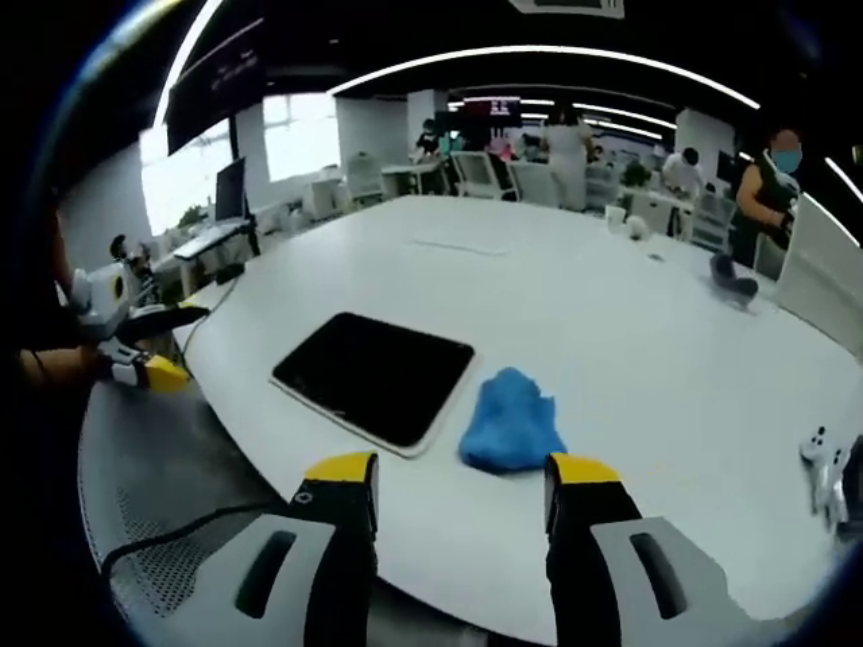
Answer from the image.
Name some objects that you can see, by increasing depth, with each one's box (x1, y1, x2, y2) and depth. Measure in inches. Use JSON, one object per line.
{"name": "blue cloth", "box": [458, 368, 566, 473], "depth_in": 8.8}
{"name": "black tablet", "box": [272, 313, 475, 456], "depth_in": 11.6}
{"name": "black computer monitor", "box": [216, 158, 247, 221], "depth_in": 28.2}
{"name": "white paper cup", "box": [605, 205, 626, 230], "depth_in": 29.7}
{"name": "office chair", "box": [508, 162, 562, 208], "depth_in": 66.4}
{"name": "office chair", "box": [585, 163, 620, 212], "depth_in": 77.8}
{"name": "office chair", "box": [452, 151, 516, 199], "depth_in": 81.0}
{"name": "office chair", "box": [345, 152, 383, 205], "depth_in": 127.3}

